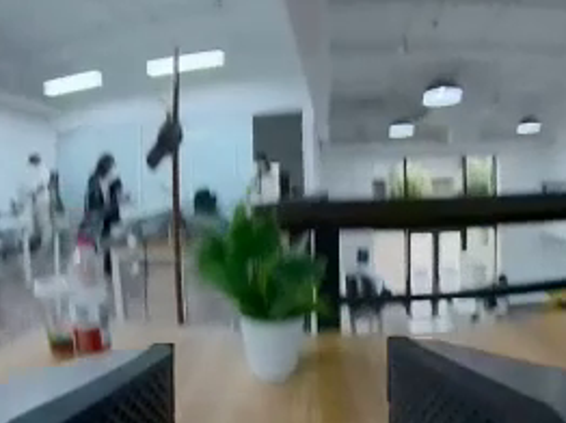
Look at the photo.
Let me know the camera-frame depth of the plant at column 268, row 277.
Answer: 466 millimeters
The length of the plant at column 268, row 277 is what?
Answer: 196 millimeters
